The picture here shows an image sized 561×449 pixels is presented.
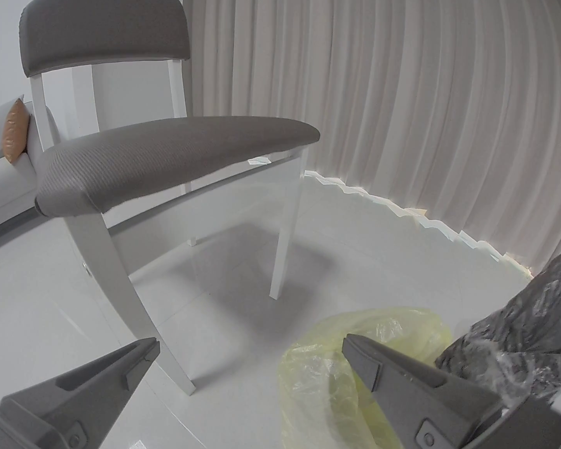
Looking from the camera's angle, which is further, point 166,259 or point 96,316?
point 166,259

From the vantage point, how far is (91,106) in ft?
2.33

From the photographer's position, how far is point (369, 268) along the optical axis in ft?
2.39

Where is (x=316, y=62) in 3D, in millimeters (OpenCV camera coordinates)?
(280, -1091, 1169)

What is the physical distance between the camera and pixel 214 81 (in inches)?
61.96

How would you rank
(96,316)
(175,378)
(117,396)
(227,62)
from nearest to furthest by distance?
1. (117,396)
2. (175,378)
3. (96,316)
4. (227,62)

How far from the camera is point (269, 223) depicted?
2.940 feet

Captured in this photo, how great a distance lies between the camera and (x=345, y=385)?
180 mm

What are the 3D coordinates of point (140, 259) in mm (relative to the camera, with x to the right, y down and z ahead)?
(-114, 27, 138)

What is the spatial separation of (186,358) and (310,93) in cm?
157.0

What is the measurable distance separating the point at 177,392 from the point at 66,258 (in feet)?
2.27

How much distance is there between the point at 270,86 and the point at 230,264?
4.743 feet

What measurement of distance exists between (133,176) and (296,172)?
0.29 metres

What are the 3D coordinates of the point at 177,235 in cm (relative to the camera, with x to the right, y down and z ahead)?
(-9.3, 0.9, 16.8)

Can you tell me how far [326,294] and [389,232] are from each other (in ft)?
1.96

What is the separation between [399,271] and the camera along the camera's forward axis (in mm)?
740

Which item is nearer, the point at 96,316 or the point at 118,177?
the point at 118,177

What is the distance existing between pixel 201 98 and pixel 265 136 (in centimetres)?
204.9

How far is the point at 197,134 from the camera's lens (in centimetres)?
14.6

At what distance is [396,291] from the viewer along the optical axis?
0.64m

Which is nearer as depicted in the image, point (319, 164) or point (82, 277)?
point (82, 277)

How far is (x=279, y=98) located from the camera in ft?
4.53

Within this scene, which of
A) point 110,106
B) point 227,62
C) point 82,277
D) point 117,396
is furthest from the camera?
point 227,62
